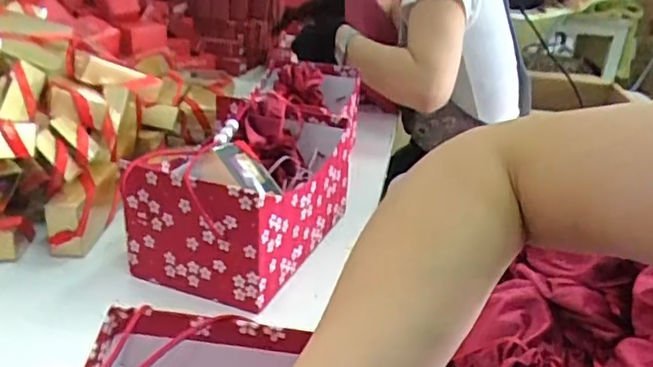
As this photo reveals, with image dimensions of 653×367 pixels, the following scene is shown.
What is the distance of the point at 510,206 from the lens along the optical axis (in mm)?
288

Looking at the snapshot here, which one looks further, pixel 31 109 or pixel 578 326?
pixel 31 109

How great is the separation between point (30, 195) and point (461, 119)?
0.732 m

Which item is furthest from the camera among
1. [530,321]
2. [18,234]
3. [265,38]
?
[265,38]

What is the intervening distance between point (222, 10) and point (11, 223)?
2.886 ft

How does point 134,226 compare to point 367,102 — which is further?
point 367,102

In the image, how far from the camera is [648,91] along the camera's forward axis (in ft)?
8.023

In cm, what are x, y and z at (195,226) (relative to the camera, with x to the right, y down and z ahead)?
(-11.3, 3.8, 50.6)

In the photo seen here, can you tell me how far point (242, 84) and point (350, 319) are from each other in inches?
40.99

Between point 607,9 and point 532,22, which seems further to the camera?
point 607,9

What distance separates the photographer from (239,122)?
2.067 feet

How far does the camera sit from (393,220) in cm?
28.6

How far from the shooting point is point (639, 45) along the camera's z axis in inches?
92.85

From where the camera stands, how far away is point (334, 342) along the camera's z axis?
0.776ft

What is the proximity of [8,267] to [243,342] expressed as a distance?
365 millimetres

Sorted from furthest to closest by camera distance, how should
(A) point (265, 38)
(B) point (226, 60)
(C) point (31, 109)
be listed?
(A) point (265, 38), (B) point (226, 60), (C) point (31, 109)

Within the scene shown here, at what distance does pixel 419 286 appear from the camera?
258mm

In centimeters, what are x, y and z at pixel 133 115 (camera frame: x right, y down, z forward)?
(-25.0, -8.8, 76.1)

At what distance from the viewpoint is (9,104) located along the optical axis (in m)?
0.648

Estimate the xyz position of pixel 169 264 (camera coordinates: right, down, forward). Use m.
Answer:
(-0.143, 0.074, 0.536)

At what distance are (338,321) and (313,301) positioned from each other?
305 mm

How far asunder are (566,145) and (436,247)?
9.3 cm

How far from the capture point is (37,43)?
0.782m
